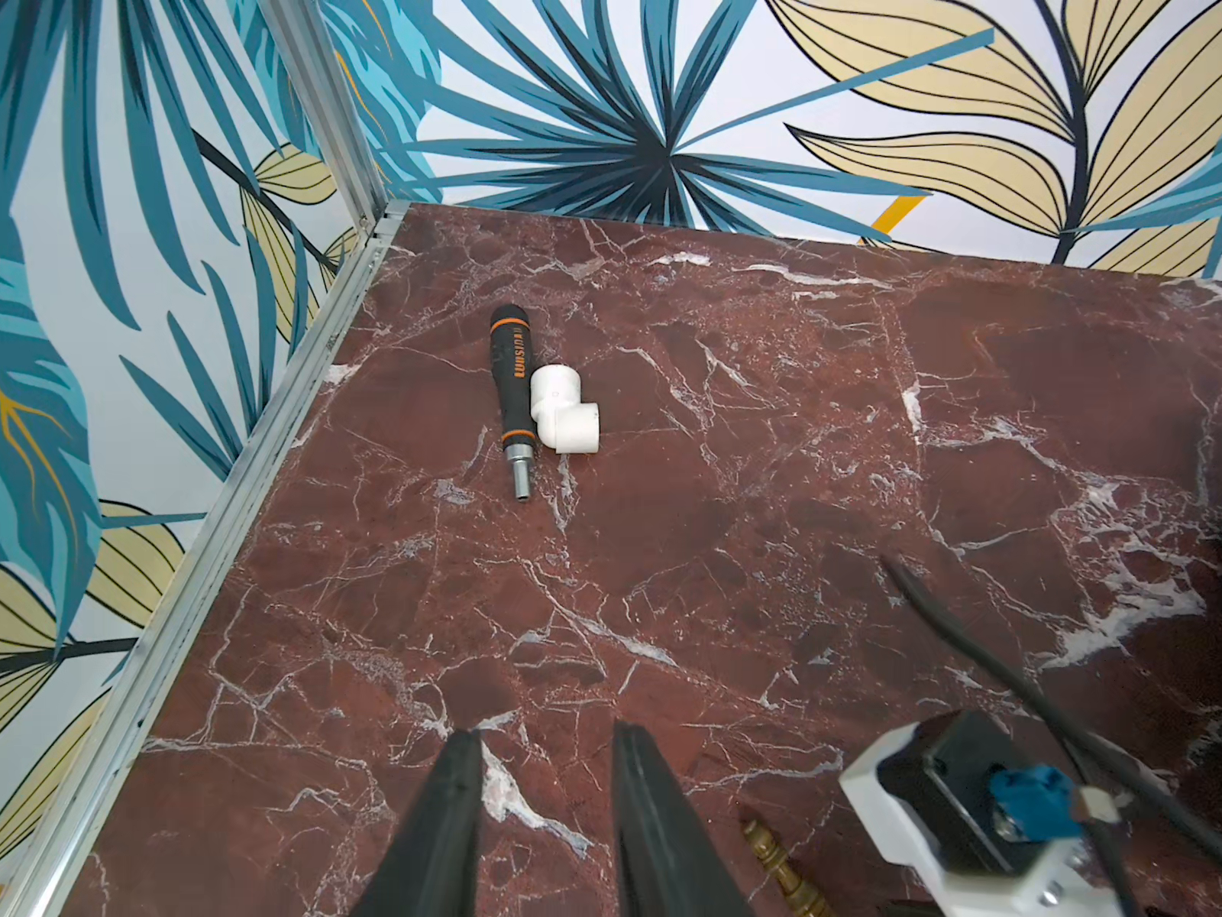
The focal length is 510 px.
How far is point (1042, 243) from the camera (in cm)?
44.8
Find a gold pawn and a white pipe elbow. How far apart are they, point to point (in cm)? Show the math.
Gold pawn: at (793, 880), depth ≈ 25.6 cm
White pipe elbow: at (564, 418), depth ≈ 36.4 cm
Gap in the image plane ≈ 24.9 cm
Depth gap = 36.4 − 25.6 = 10.8 cm
Distance = √(gap in the image plane² + depth gap²) = √(24.9² + 10.8²) = 27.1 cm
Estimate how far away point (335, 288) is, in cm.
54.8
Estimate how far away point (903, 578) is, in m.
0.33
